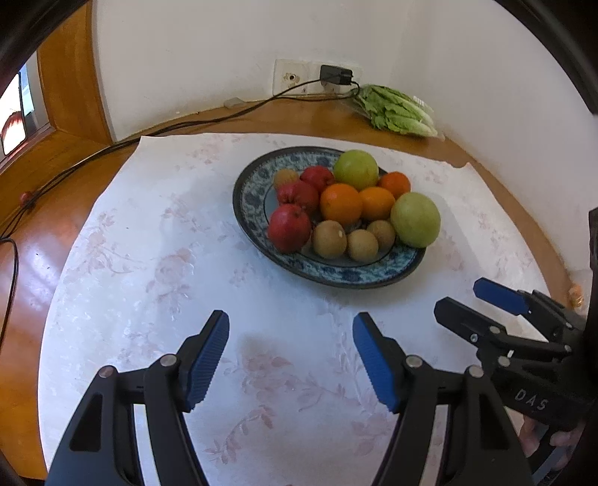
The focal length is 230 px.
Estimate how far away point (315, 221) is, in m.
0.17
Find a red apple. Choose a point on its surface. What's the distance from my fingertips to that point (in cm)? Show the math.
Where the fingertips would meet: at (288, 316), depth ≈ 13.1 cm
Red apple: at (289, 228), depth ≈ 14.7 cm
Ahead = object depth - fingertip depth = 14.7 - 13.1 = 1.6 cm
Right of the fingertips ≈ 0.1 cm
Down from the fingertips ≈ -5.3 cm
Straight-line distance = sqrt(ahead^2 + right^2 + down^2) = sqrt(1.6^2 + 0.1^2 + (-5.3)^2) = 5.5 cm
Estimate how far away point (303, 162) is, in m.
0.23
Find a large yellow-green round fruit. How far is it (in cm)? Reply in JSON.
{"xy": [414, 215], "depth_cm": 15.1}
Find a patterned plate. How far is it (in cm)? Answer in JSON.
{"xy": [254, 194], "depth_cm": 19.2}
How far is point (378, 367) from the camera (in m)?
0.08
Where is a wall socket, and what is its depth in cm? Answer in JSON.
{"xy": [289, 73], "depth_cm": 37.2}
